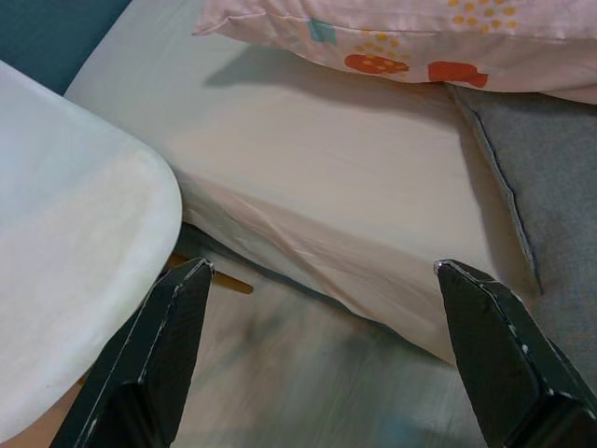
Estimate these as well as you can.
Input: Farther one, pixel <533, 140> or pixel <339, 231>?
(a) pixel <533, 140> (b) pixel <339, 231>
Output: (b)
Input: Farther one, pixel <169, 315> or pixel <536, 45>?
(a) pixel <536, 45> (b) pixel <169, 315>
Output: (a)
Input: Farther one, pixel <178, 365> or pixel <103, 204>?
(a) pixel <103, 204> (b) pixel <178, 365>
Output: (a)
Input: Need depth of pixel <261, 232> from the camera.
(a) 49.3cm (b) 91.7cm (c) 170.6cm
Output: (a)
